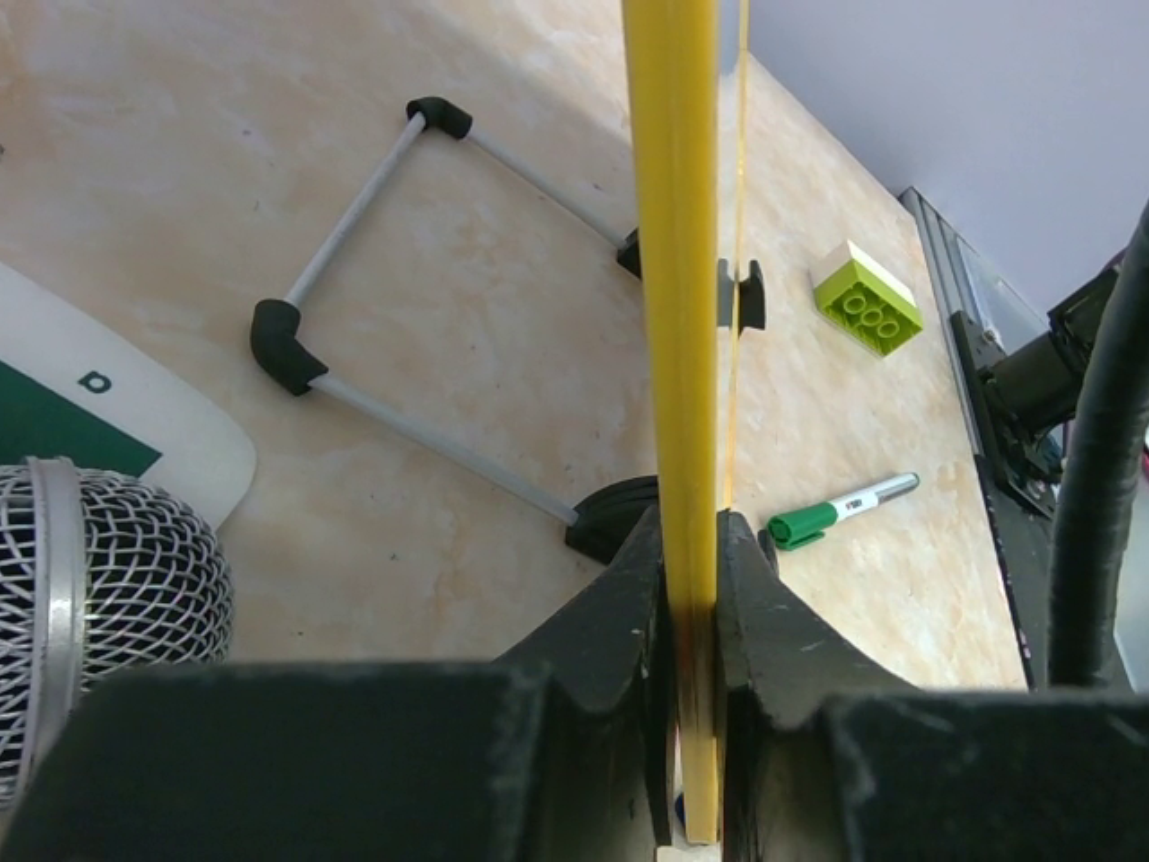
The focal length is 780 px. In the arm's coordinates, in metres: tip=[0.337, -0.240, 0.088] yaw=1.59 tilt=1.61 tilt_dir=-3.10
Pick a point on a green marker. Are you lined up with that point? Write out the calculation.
Green marker: at (798, 528)
Spot straight below the gripper: (498, 676)
Offset right in the picture ≈ 0.113 m
Offset up in the picture ≈ 0.093 m
Picture right, in the arm's axes = (cos(yaw), sin(yaw)) = (cos(1.59), sin(1.59)) = (-0.019, 1.000)
Picture up, in the arm's axes = (-sin(yaw), cos(yaw)) = (-1.000, -0.019)
Move = offset right · picture right + offset up · picture up = 0.113 · (-0.019, 1.000) + 0.093 · (-1.000, -0.019) = (-0.095, 0.111) m
Goal = tip + move = (0.337, -0.240) + (-0.095, 0.111) = (0.242, -0.129) m
Distance to move = √((-0.095)² + 0.111²) = 0.146 m
Lined up (within 0.02 m)? 0.146 ≥ 0.02, so no
